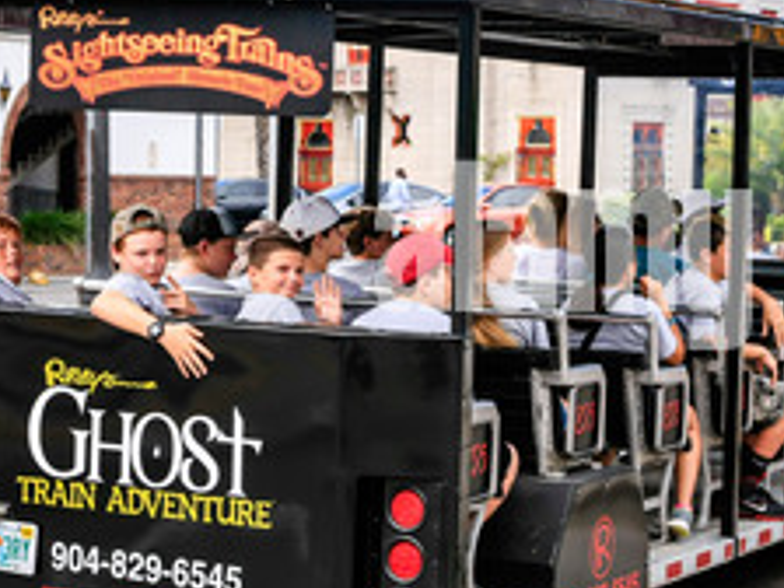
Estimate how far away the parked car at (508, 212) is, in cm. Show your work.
Endpoints: (481, 196), (529, 216)
Physical span ≈ 25.7 cm
Span in the image = sqrt((529 - 481)^2 + (216 - 196)^2) = 52 px
Focal length ≈ 2050 px
Distance from the camera = focal length * physical span / span in the image = 2050 * 25.7 / 52 = 1013.2 cm
